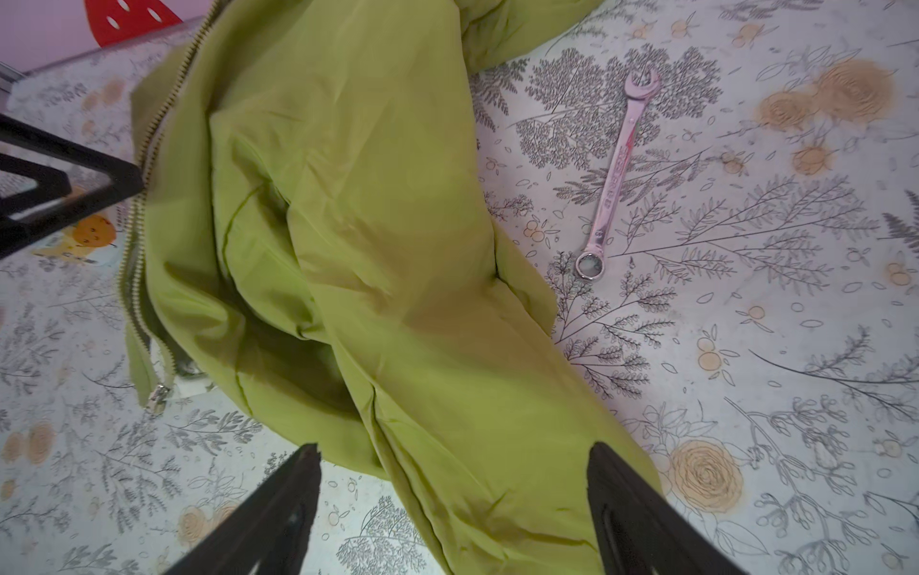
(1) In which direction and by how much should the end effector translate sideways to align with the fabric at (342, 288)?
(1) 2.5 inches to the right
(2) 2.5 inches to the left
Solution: 2
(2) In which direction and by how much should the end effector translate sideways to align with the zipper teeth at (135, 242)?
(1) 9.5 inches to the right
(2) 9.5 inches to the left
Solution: 2
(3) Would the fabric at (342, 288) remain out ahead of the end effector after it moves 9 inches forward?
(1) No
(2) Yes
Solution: 1
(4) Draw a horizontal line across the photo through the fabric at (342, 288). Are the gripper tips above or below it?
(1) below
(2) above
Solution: 1
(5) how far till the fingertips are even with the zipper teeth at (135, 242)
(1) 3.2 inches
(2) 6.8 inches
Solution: 2
